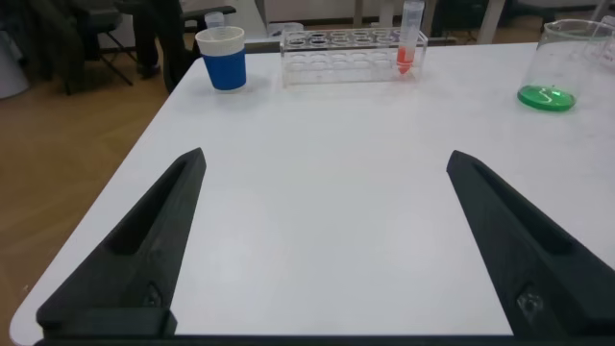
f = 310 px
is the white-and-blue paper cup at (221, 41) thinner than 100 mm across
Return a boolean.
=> true
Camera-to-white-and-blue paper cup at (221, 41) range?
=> ~465 mm
